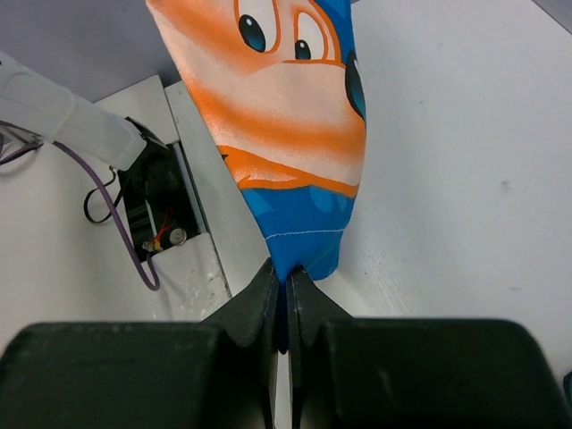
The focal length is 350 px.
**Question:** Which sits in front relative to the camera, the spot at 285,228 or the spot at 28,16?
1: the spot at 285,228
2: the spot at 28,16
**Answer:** 1

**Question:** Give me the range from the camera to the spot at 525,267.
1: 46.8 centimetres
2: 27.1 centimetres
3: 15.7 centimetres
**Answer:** 1

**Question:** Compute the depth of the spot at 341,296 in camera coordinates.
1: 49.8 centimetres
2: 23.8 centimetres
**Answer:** 1

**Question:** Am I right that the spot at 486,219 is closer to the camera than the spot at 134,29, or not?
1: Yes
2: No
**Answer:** 1

